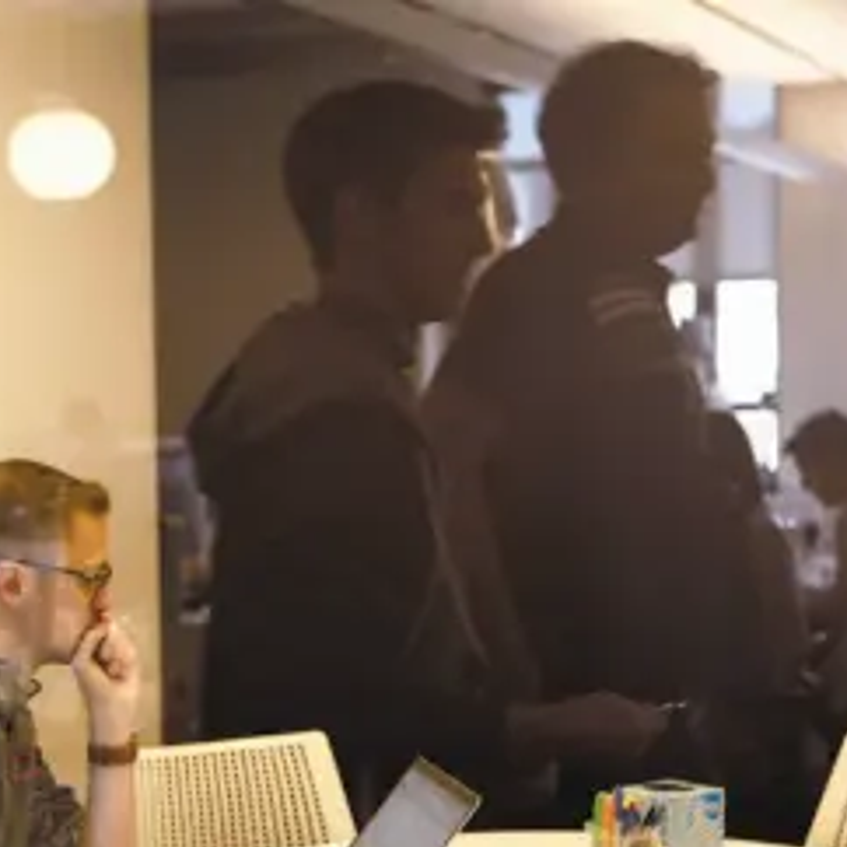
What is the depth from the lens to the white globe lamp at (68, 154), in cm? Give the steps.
Opposite edges: (6, 154), (116, 154)
True span across the view ≈ 22.7 cm
Span in pixels = 116 − 6 = 110 px
Focal length ≈ 1970 px
Distance = focal length × true span / span in pixels = 1970 × 22.7 / 110 = 406.5 cm
